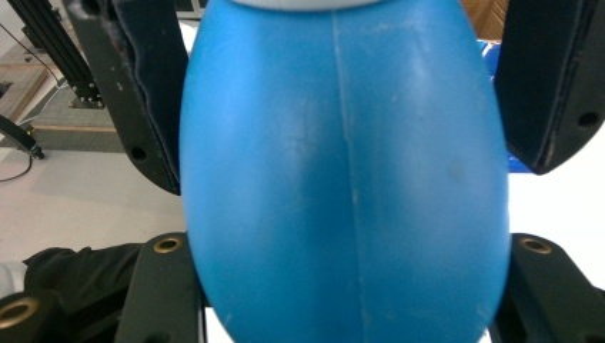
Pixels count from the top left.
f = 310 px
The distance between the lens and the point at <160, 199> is 114 cm.
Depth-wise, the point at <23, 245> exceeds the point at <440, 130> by 99 cm.
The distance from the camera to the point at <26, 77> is 157 cm.
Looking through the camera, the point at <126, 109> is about 6 cm away.
